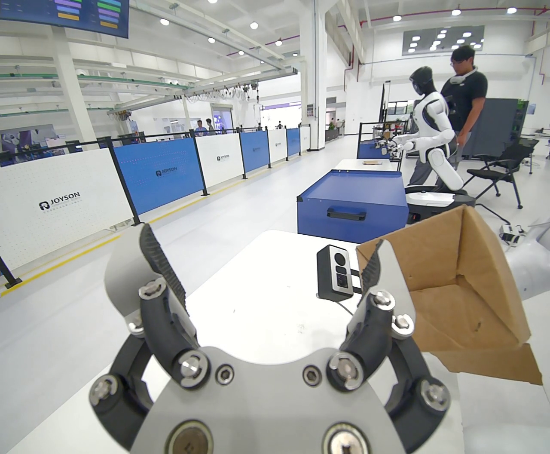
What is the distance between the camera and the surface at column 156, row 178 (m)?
About 3.006 metres
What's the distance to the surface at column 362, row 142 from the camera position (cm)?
About 274.3 centimetres
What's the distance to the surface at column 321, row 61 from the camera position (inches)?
About 212.8 inches
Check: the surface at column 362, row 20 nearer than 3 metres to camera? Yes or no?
No
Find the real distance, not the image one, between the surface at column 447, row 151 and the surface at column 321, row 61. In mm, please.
About 5313 millimetres
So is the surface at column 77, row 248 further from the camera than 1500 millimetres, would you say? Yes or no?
Yes
